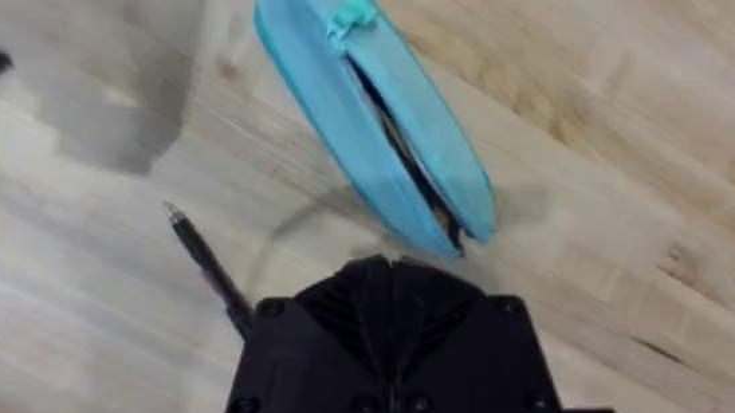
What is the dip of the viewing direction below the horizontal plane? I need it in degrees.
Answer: 87 degrees
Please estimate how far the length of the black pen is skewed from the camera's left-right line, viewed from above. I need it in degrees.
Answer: 60 degrees
